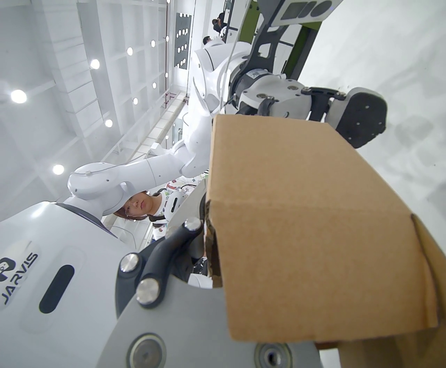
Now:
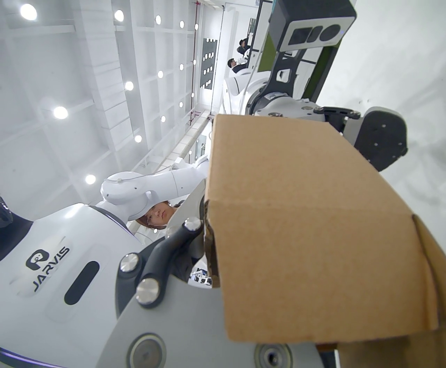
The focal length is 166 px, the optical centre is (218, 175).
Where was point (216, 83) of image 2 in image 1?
[191, 63]
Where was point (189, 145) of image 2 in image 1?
[166, 129]
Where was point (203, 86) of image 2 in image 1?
[178, 66]
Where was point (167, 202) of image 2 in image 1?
[145, 192]
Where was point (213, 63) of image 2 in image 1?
[187, 41]
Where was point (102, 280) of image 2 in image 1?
[80, 284]
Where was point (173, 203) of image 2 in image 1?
[151, 192]
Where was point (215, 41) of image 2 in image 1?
[189, 16]
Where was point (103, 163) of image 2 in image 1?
[71, 151]
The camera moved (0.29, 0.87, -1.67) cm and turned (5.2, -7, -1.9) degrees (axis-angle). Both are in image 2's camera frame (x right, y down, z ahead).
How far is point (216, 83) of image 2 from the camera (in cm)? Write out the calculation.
Match in image 1: (191, 63)
Lens distortion: small
Without the rotation = (191, 63) rotated by (-5.2, 7, 1.9) degrees = (216, 84)
Parallax in y = 84 - 83 = 1 px, too small to triangulate
Estimated depth ≈ 644.5 cm
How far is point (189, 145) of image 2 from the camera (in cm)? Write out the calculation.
Match in image 1: (166, 129)
Lens distortion: small
Without the rotation = (166, 129) rotated by (-5.2, 7, 1.9) degrees = (190, 145)
Parallax in x = 190 - 189 = 1 px, too small to triangulate
Estimated depth ≈ 638.2 cm
